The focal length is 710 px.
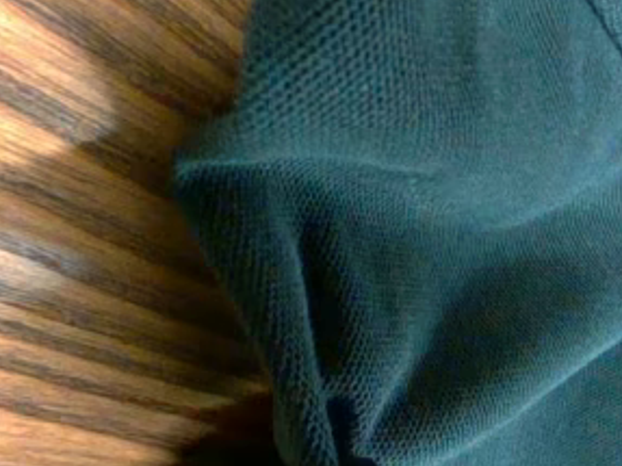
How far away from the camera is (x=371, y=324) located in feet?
0.35

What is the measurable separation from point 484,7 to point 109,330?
0.215 feet

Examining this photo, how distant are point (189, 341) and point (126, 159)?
3.3cm

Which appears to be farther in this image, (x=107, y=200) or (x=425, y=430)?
(x=425, y=430)

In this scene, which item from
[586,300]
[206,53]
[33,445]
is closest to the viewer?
[206,53]

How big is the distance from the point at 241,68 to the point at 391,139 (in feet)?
0.07

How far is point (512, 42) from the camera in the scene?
0.313ft

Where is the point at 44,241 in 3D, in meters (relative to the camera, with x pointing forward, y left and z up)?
(0.085, 0.031, -0.001)

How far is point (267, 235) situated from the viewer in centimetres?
9.1

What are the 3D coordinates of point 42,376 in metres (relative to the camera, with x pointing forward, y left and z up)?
(0.096, 0.036, -0.019)

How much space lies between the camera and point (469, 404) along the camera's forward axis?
0.12m

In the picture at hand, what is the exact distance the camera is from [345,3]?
0.08 m

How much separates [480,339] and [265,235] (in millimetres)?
53

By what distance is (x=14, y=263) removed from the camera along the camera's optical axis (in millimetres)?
85

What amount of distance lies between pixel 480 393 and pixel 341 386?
0.03 meters

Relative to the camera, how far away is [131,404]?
0.11 m

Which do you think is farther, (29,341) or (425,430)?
(425,430)

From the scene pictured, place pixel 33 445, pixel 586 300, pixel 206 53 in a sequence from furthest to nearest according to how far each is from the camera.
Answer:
pixel 586 300
pixel 33 445
pixel 206 53

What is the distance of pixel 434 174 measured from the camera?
0.10 metres

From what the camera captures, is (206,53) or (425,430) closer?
(206,53)

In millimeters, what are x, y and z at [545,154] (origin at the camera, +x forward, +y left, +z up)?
(108, -36, 12)

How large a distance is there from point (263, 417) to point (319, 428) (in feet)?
0.10

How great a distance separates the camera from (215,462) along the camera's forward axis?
0.12m
